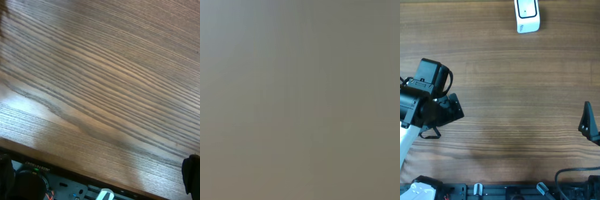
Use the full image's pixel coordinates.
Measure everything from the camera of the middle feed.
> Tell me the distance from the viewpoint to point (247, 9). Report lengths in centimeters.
66.7cm
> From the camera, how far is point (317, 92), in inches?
25.1in
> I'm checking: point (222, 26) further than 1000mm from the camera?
No
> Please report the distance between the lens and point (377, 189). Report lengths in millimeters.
608mm
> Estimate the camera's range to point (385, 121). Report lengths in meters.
0.601m
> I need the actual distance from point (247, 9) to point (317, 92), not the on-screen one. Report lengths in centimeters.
23.5cm
